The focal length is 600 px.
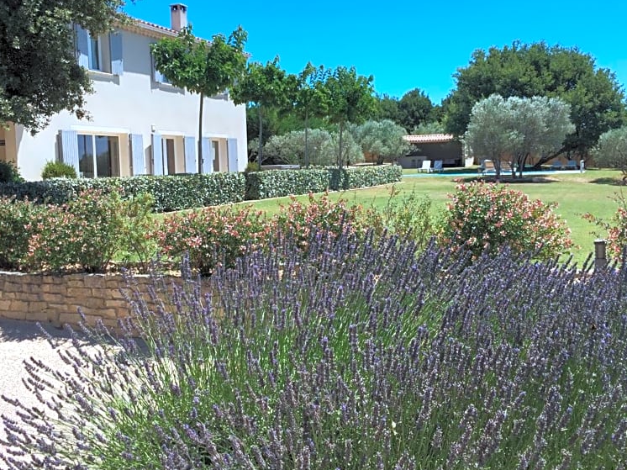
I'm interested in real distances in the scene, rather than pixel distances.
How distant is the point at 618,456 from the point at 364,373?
0.92 meters

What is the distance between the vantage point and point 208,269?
579 cm

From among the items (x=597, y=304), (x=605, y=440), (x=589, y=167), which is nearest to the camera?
(x=605, y=440)

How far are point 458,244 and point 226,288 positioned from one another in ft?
10.9

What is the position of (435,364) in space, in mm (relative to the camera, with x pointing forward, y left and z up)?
(2068, -416, -439)

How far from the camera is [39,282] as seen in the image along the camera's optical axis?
239 inches

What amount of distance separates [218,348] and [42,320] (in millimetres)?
4244

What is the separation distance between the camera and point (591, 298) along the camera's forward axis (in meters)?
2.83

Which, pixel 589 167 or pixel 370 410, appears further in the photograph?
pixel 589 167

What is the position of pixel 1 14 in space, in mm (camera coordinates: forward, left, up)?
(10728, 5572, 3931)

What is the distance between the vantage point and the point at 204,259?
5714 mm

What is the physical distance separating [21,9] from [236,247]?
8.05 metres

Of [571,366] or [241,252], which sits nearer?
[571,366]

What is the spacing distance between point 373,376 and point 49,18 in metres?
11.4

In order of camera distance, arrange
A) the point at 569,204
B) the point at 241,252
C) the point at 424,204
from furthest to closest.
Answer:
the point at 569,204
the point at 424,204
the point at 241,252

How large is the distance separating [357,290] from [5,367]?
3.43 metres

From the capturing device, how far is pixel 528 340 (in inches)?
100

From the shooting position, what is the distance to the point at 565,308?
8.95 feet

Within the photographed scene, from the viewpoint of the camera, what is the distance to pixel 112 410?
251 centimetres

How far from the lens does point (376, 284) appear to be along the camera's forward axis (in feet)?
11.0

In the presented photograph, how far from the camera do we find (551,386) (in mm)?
1989

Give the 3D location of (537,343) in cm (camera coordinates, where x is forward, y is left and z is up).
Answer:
(224, -83, -40)

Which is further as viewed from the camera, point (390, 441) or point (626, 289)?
point (626, 289)
